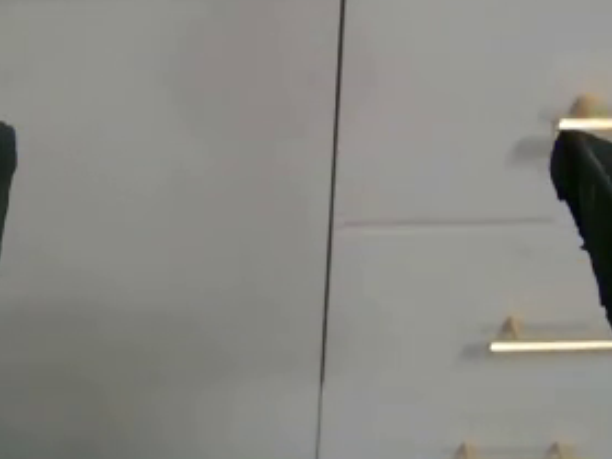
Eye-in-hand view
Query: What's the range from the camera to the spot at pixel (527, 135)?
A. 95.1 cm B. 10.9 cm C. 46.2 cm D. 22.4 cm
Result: C. 46.2 cm
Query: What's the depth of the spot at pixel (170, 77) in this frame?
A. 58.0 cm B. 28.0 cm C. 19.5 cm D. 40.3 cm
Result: D. 40.3 cm
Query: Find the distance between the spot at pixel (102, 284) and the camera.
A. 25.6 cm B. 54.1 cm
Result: B. 54.1 cm
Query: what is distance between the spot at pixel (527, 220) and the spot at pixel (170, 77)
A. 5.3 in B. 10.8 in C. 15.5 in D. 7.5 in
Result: B. 10.8 in
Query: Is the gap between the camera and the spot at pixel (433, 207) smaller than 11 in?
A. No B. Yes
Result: A. No
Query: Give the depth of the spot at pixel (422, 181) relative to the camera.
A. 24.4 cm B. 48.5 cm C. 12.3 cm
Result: B. 48.5 cm
